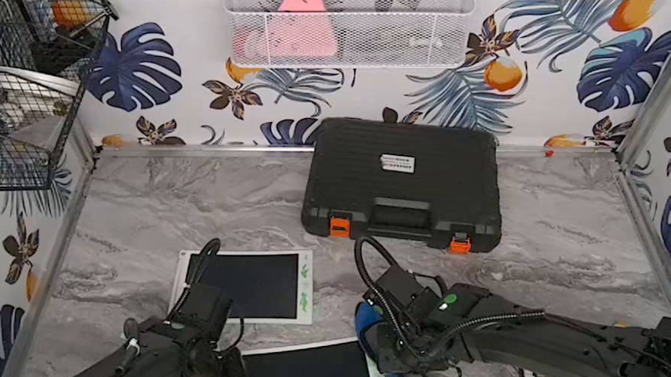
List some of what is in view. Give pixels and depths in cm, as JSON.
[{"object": "black plastic tool case", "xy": [385, 179], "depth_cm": 110.9}, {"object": "black wire basket", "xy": [0, 109], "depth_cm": 84.7}]
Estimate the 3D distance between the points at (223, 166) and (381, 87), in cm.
37.4
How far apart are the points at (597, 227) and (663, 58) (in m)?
0.35
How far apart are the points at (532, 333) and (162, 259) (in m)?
0.73
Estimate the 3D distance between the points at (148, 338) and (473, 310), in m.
0.37
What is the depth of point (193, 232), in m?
1.11
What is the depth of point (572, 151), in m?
1.28
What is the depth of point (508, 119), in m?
1.22
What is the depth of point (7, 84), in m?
0.80
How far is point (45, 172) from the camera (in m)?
0.77
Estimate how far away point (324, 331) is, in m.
0.97
